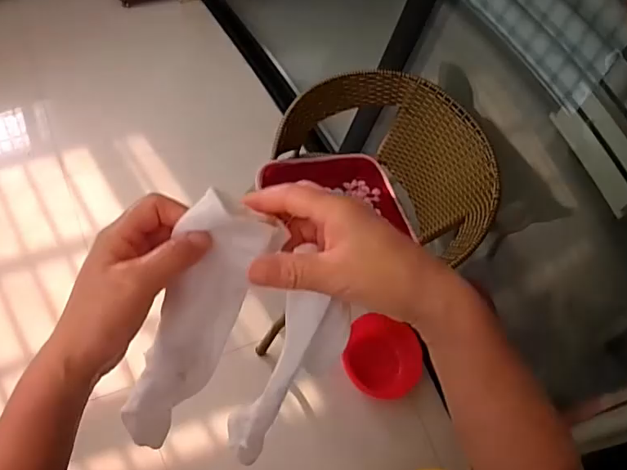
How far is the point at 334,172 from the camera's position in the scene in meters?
1.315

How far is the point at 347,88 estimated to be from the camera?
1.239 metres

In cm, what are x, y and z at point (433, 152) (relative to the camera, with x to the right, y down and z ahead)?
(30.6, -20.5, 122.1)

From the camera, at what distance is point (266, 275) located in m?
0.312

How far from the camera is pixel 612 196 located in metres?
2.038

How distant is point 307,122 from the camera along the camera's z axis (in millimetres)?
1276

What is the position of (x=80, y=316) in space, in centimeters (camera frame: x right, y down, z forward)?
(-14.4, 5.0, 28.6)

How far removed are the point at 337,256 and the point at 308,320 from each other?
0.065m

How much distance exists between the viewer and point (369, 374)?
1431 mm

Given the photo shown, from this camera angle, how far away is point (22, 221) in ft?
4.682

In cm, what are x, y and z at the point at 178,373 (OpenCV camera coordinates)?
(-10.5, 11.0, 37.6)

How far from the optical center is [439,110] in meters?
1.210

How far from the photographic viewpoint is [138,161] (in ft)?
5.354
